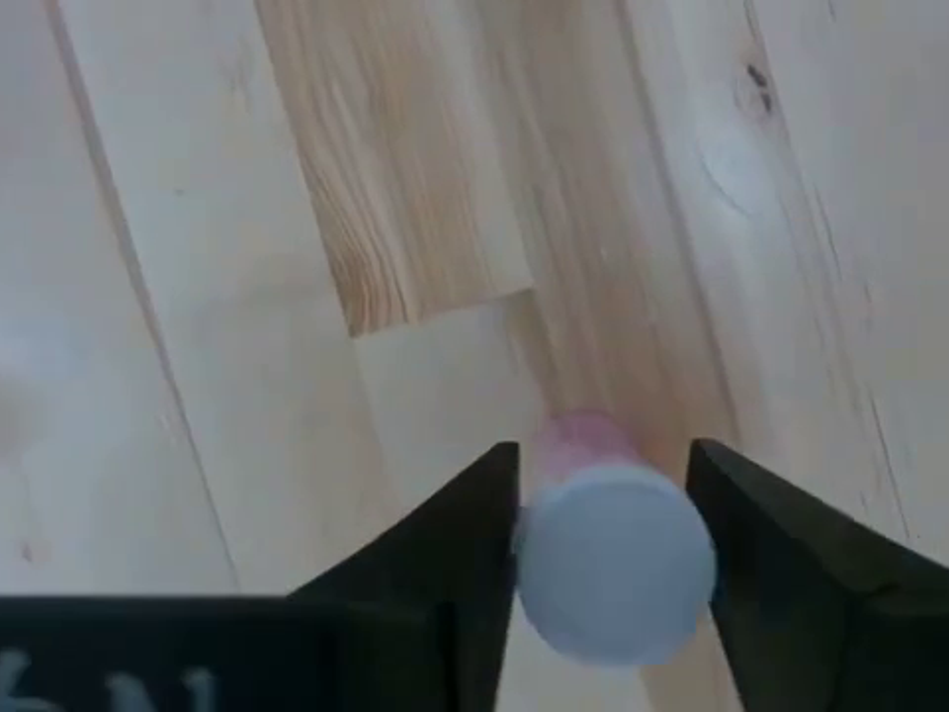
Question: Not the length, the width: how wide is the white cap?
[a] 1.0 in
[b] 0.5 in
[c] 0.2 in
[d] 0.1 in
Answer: [a] 1.0 in

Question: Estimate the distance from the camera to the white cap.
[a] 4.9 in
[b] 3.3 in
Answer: [b] 3.3 in

